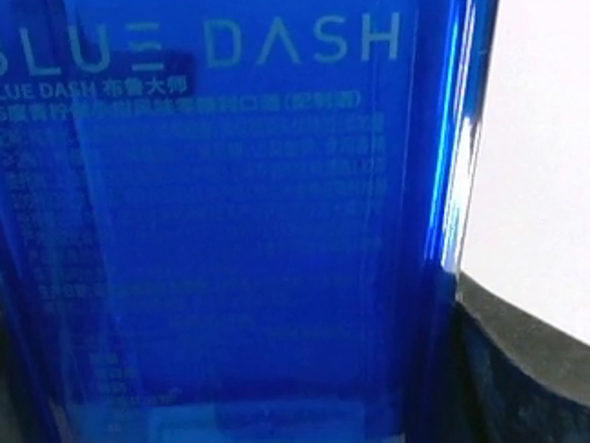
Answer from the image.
Report the point-to-point distance between the spot at pixel column 71, row 2 and the spot at pixel column 310, row 365. I need it in cm. Reply in plain English.
Answer:
Approximately 4.9 cm.
Quick one: depth of the spot at pixel column 323, row 117 in cm? Reply in plain English.
Answer:
Roughly 9.0 cm.
Is the separation between the spot at pixel column 71, row 2 and the camera under 18 cm?
Answer:
yes
The spot at pixel column 310, row 365 — depth in cm? Reply in plain English.
Answer:
Its depth is about 8.2 cm.
I'd like the distance from the camera to the spot at pixel column 356, row 190. I need it in cm. Reply in plain English.
Answer:
It's about 9.6 cm away.
Pick the farther one: the spot at pixel column 184, row 37 or the spot at pixel column 319, row 292. Reply in plain English.
Answer:
the spot at pixel column 319, row 292
Estimate the camera's range to the spot at pixel column 325, row 2. I need it in cm. Reply in plain English.
Answer:
About 8.2 cm.
